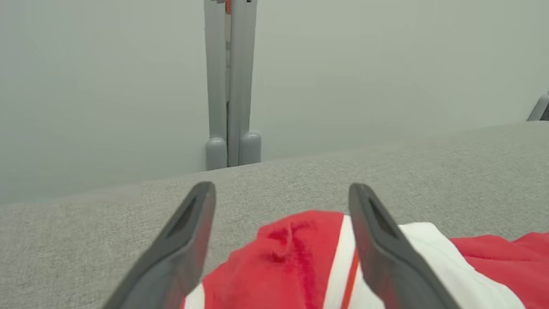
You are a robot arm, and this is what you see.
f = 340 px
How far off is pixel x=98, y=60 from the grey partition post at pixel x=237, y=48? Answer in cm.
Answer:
Approx. 20.6cm
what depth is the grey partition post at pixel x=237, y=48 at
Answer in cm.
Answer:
Approx. 54.8cm
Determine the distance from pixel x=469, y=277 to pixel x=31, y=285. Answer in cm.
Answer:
Approx. 25.9cm
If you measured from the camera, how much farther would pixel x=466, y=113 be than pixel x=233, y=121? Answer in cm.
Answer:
Approx. 27.0cm
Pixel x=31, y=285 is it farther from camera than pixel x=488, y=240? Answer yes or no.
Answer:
No
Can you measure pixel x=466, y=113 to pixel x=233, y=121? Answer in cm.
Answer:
Approx. 64.5cm
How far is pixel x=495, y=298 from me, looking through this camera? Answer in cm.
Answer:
Approx. 16.4cm
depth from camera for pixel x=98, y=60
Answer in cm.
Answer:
Approx. 46.7cm
